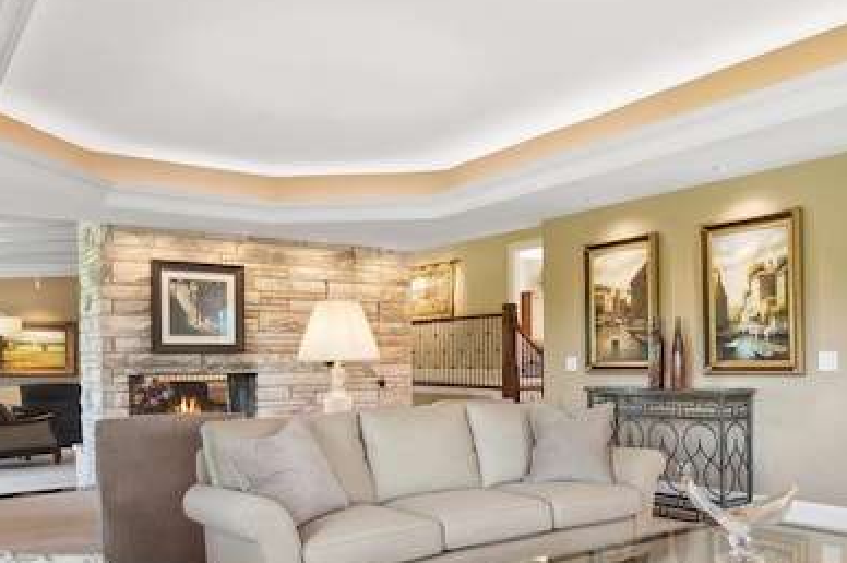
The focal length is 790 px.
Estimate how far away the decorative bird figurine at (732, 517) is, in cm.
257.2
